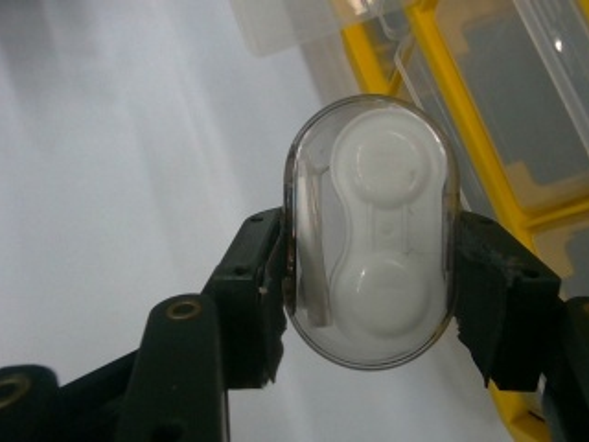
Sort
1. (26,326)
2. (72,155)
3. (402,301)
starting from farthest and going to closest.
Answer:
(72,155), (26,326), (402,301)

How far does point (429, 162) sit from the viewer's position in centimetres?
7.9

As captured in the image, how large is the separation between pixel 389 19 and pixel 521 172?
4.81 inches

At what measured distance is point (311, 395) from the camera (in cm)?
28.7

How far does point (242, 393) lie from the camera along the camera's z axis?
29.0 cm

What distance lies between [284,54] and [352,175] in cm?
28.6

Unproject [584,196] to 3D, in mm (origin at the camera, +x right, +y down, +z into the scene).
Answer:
(114, -10, 148)

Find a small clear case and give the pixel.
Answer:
(369,229)

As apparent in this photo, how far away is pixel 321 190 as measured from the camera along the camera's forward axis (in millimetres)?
83

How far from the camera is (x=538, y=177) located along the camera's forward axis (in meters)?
0.168

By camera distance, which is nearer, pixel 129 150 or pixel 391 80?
pixel 391 80

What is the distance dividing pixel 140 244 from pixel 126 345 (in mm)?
74

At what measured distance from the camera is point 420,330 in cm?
8.0

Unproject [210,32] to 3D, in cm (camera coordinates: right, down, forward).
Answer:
(-6.9, -15.9, 34.1)

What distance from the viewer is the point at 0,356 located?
0.304m

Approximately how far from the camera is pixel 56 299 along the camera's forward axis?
0.309m

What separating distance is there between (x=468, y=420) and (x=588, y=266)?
173mm

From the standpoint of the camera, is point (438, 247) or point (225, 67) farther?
point (225, 67)
